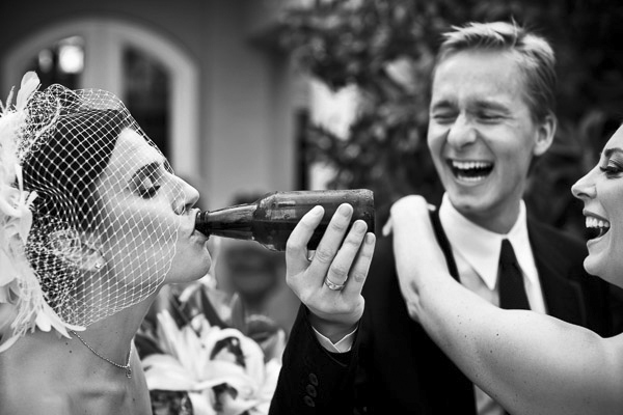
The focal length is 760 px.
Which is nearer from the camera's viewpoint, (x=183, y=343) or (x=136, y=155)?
(x=136, y=155)

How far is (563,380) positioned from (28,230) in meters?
1.27

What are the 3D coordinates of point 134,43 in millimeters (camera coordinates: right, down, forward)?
(-1953, -1816, 8336)

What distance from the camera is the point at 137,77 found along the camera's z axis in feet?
27.9

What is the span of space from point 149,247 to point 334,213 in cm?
51

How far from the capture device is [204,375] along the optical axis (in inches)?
93.8

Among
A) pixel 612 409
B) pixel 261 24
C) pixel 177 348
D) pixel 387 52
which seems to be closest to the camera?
pixel 612 409

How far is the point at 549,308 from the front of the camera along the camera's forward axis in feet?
7.76

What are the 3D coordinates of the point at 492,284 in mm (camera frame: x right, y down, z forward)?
(580, 248, 2418)

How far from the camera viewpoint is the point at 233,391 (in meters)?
2.37

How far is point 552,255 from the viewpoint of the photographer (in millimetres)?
2549

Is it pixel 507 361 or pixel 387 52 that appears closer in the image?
pixel 507 361

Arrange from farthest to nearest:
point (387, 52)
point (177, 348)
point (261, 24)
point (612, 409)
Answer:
point (261, 24), point (387, 52), point (177, 348), point (612, 409)

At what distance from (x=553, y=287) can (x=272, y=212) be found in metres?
1.09

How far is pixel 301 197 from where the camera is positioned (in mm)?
1783

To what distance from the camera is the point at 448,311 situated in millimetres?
1979

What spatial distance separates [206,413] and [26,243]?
2.64 feet

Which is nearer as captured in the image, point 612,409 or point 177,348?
point 612,409

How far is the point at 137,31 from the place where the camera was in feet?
27.3

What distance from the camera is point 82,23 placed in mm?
8203

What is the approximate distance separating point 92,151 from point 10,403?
0.63 metres

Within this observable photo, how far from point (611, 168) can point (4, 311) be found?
1693 mm

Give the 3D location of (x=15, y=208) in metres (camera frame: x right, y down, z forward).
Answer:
(-0.68, 0.00, 1.74)
